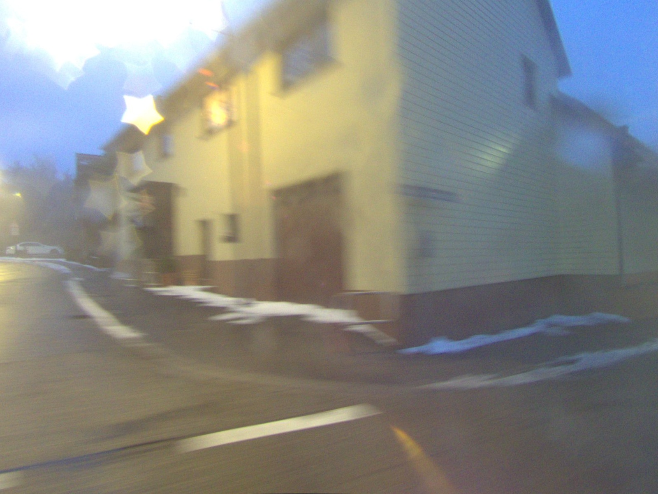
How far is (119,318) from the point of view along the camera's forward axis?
7.64 metres

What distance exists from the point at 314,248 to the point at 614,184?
321 inches

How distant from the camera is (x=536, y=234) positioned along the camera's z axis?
1032 cm

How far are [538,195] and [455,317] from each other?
491cm

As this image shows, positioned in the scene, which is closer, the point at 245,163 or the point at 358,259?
the point at 358,259

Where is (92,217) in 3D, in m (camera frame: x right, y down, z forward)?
(-14.13, -1.73, 23.46)

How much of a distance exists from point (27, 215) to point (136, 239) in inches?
1268

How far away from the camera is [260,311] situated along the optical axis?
8.11m

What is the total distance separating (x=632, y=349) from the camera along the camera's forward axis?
7.14 m

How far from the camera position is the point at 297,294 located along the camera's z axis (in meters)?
8.49

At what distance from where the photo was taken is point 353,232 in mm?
6999

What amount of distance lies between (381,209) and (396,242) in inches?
23.4

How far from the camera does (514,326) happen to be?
8483mm

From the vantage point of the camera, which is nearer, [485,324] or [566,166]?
[485,324]

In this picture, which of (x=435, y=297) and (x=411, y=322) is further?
(x=435, y=297)

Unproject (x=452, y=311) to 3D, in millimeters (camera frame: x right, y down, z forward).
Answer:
(2243, 1131, 7528)

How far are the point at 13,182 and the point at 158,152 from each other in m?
32.5

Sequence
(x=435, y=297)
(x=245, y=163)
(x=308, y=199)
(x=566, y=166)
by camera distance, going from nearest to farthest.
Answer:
(x=435, y=297)
(x=308, y=199)
(x=245, y=163)
(x=566, y=166)

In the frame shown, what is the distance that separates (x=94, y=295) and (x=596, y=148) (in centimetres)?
1365

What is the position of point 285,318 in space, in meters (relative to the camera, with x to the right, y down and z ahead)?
(-0.81, 1.27, 7.42)

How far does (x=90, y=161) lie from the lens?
75.8ft

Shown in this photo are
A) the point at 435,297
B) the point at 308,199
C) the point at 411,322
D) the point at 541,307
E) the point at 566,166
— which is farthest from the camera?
the point at 566,166

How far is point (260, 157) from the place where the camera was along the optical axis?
9.11 m
